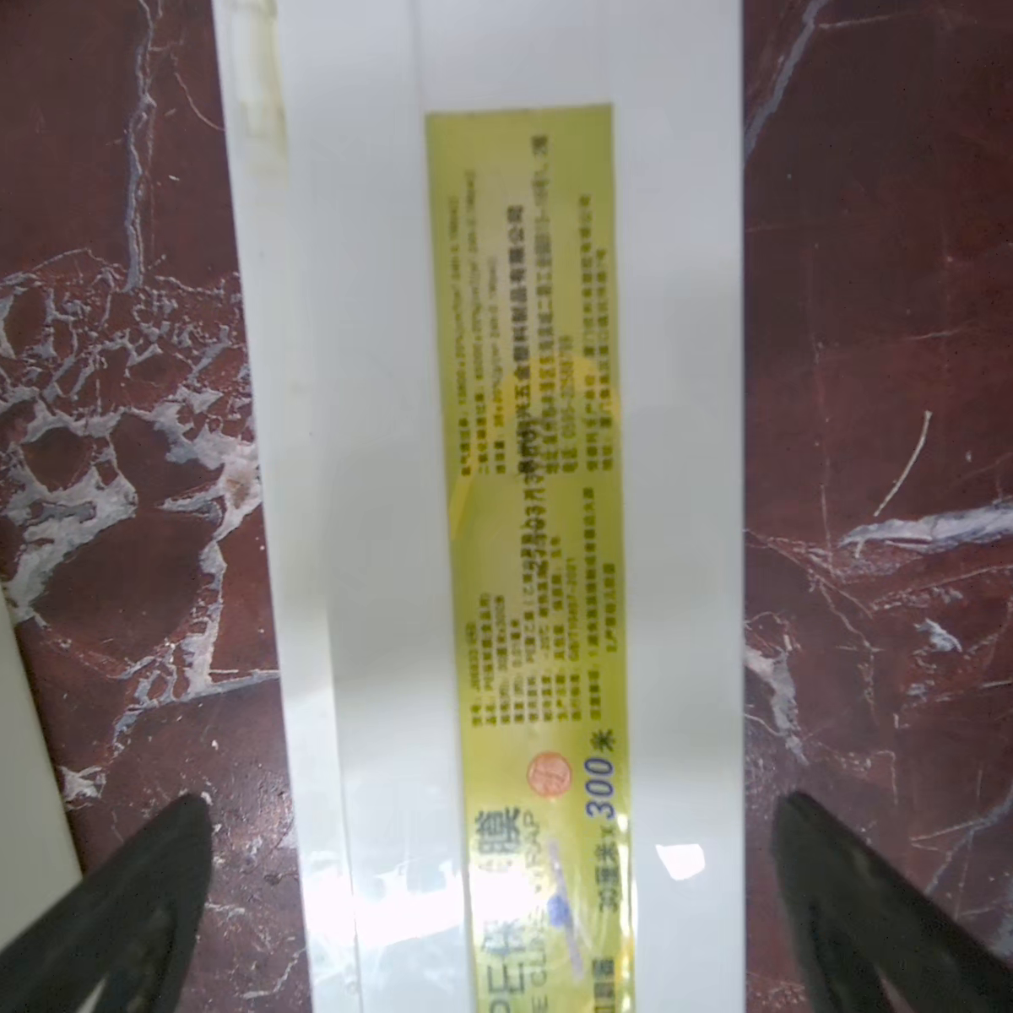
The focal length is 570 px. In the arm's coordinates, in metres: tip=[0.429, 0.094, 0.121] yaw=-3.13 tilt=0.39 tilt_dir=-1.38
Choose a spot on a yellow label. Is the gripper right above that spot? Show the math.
Yellow label: pixel (521, 170)
Going straight down, the gripper lands at: (495, 788)
Error right in the picture ≈ 0.003 m
Error up in the picture ≈ 0.100 m
Picture right, in the arm's axes = (cos(yaw), sin(yaw)) = (cos(-3.13), sin(-3.13)) = (-1.000, -0.012)
Picture up, in the arm's axes = (-sin(yaw), cos(yaw)) = (0.012, -1.000)
Move = error right × picture right + error up × picture up = 0.003 × (-1.000, -0.012) + 0.100 × (0.012, -1.000) = (-0.002, -0.100) m
Goal = tip + move = (0.429, 0.094) + (-0.002, -0.100) = (0.427, -0.006) m
Distance to move = √((-0.002)² + (-0.100)²) = 0.100 m
Lined up (within 0.02 m)? 0.100 ≥ 0.02, so no
